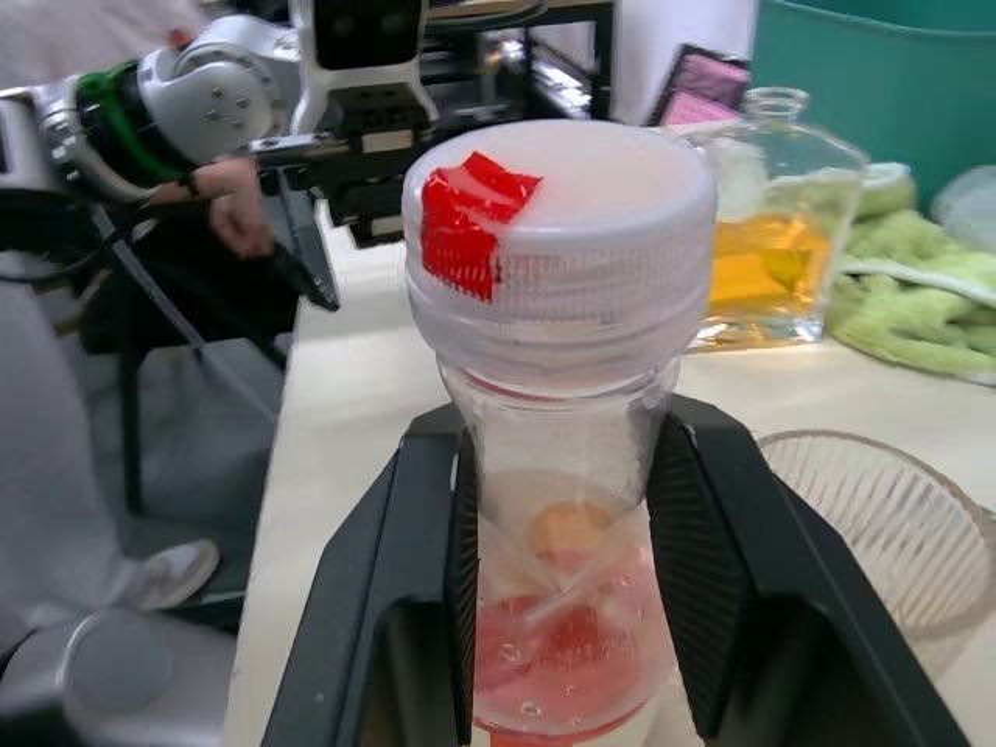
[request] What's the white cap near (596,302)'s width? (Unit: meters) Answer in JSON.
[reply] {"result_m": 0.034}
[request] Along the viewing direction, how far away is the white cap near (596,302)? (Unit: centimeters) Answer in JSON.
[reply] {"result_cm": 6.2}
